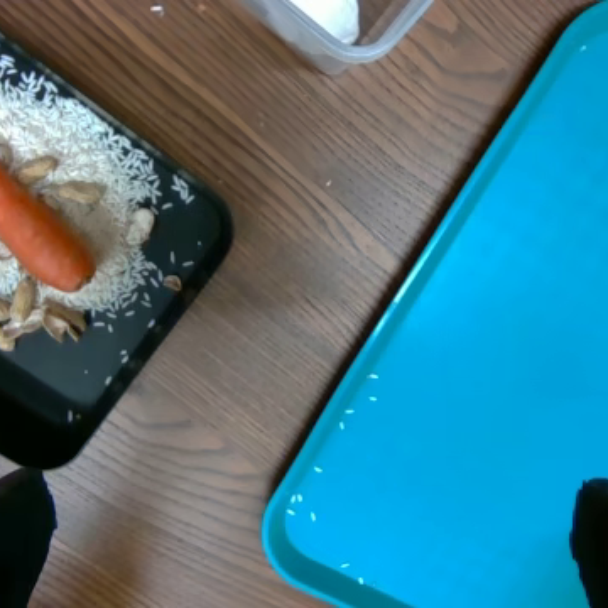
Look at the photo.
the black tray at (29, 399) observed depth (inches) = 12.9
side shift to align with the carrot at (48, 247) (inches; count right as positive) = -5.3
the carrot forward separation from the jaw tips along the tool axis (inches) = 7.5
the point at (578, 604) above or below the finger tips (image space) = below
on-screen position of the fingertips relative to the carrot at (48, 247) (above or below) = below
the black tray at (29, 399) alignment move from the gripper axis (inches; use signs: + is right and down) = (-6.8, 4.8)
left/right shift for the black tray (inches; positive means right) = -6.8
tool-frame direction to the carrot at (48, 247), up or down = down
